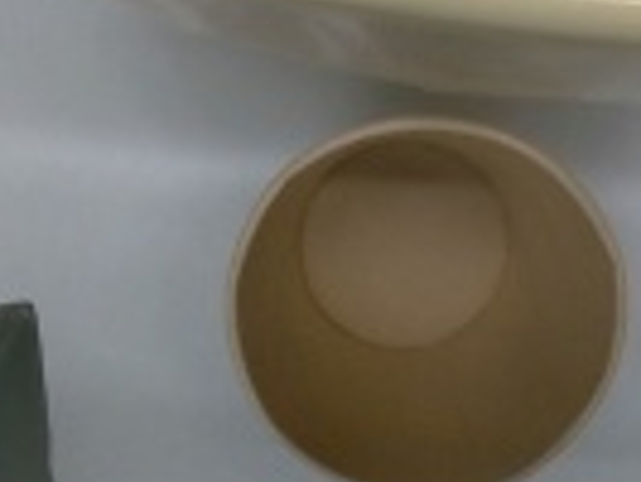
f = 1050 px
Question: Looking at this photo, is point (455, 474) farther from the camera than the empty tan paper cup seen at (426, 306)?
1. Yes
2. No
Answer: 2. No

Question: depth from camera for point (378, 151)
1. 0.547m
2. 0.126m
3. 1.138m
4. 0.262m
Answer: 4. 0.262m

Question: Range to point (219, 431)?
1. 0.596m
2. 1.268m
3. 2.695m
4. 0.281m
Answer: 4. 0.281m

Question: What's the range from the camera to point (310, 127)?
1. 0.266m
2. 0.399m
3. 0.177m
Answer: 1. 0.266m

